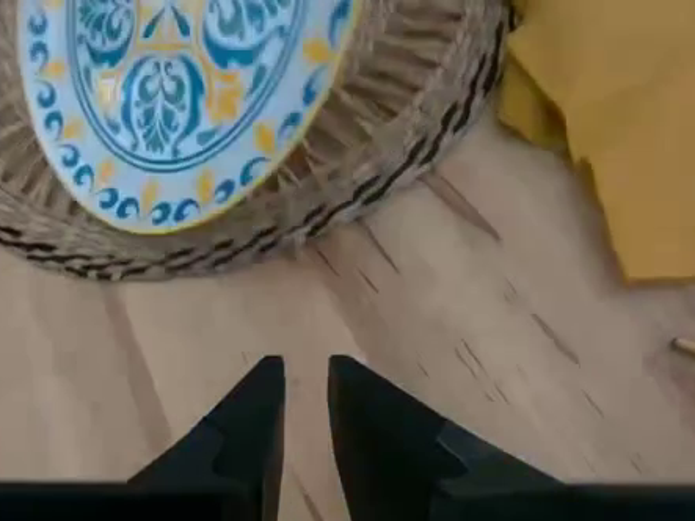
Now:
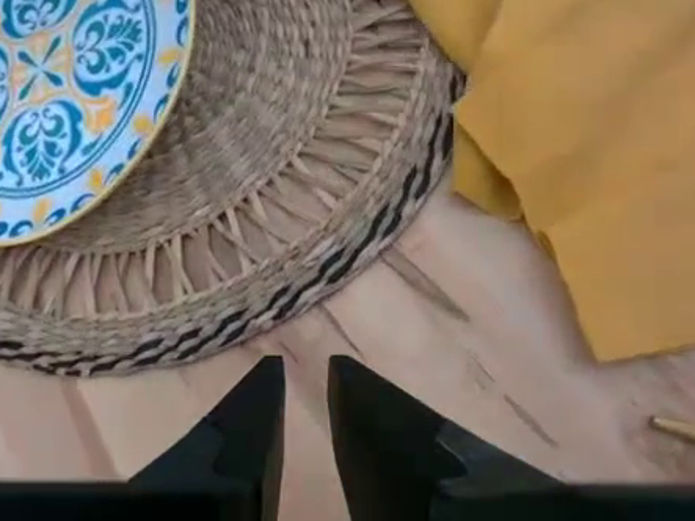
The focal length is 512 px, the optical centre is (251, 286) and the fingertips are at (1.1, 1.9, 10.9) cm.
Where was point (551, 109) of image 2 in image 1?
[605, 46]
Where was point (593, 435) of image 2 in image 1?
[616, 353]
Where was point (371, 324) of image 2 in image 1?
[407, 240]
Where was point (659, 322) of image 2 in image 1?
[691, 249]
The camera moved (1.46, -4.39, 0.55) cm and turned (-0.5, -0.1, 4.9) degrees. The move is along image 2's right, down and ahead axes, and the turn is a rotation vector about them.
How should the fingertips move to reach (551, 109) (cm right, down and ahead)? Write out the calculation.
In image 1: (605, 46)
Lens distortion: small
Corrected for the turn = (605, 46) rotated by (0.5, 0.1, -4.9) degrees = (586, 11)
Shift in y = 11 − 109 = -98 px
Pixels from centre = 11 − 286 = -275 px
Depth = (focal length × move down − pixels from centre × move ahead) / shift = (512 × (-4.39) − (-275) × 0.55) / (-98) = (-2247.68 − (-151.25)) / (-98) = -2096.43 / (-98) = 21.4 cm
Right of the camera ≈ 12.7 cm
Down from the camera ≈ -7.5 cm
Offset = (right, down, depth) − fingertips = (12.7, -7.5, 21.4) − (1.1, 1.9, 10.9) = (11.6, -9.4, 10.5) cm
Would closing now pinch that exact spot? no
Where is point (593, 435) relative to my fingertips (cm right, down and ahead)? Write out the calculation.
In image 1: (616, 353)
Lens distortion: small
Corrected for the turn = (616, 353) rotated by (0.5, 0.1, -4.9) degrees = (621, 317)
Shift in y = 317 − 435 = -118 px
Pixels from centre = 317 − 286 = 31 px
Depth = (focal length × move down − pixels from centre × move ahead) / shift = (512 × (-4.39) − 31 × 0.55) / (-118) = (-2247.68 − 17.05) / (-118) = -2264.73 / (-118) = 19.2 cm
Right of the camera ≈ 13.0 cm
Down from the camera ≈ 5.7 cm
Offset = (right, down, depth) − fingertips = (13.0, 5.7, 19.2) − (1.1, 1.9, 10.9) = (11.9, 3.8, 8.3) cm
Would closing now pinch that exact spot? no
